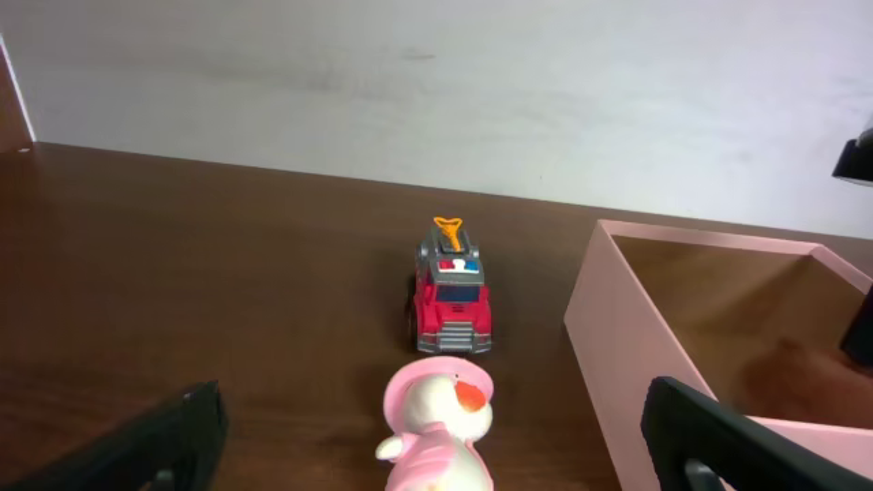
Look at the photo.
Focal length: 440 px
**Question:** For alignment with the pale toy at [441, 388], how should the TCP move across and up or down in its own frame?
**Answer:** right: 0.003 m and down: 0.111 m

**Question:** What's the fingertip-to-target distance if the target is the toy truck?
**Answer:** 0.224 m

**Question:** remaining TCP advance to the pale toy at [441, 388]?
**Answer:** 0.120 m

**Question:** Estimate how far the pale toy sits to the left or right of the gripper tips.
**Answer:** right: 0.003 m

